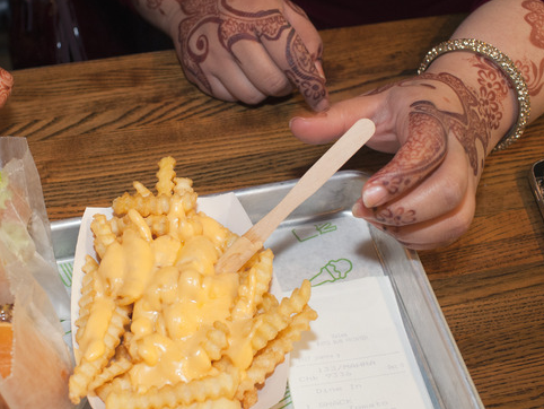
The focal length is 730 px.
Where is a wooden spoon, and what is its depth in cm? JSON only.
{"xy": [296, 196], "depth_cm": 42.0}
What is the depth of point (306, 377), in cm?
43.6
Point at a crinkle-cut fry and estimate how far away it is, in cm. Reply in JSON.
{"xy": [169, 396], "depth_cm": 36.2}
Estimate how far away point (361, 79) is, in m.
0.587
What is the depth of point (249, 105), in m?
0.576
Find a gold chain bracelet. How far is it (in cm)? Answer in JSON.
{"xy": [502, 67], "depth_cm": 50.5}
